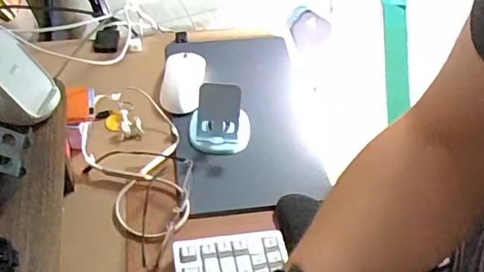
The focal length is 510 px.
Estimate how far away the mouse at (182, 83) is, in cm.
79.9
